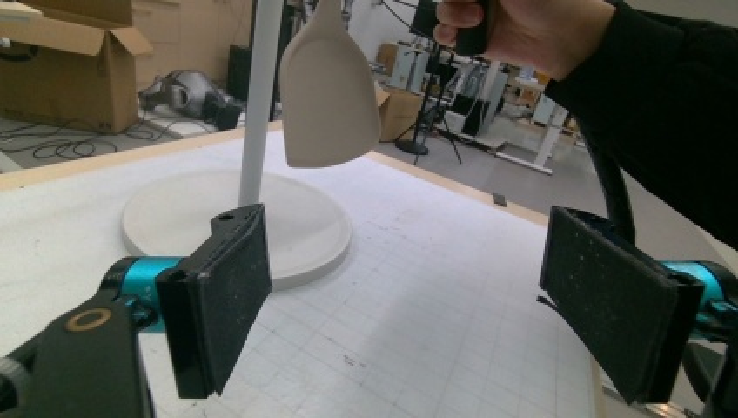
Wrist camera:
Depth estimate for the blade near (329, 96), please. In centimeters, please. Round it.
27 centimeters
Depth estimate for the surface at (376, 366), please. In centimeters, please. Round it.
26 centimeters
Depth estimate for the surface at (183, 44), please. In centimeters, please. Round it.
281 centimeters
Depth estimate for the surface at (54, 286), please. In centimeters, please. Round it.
25 centimeters
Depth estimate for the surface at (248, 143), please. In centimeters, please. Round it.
33 centimeters
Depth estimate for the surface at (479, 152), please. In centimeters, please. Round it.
347 centimeters
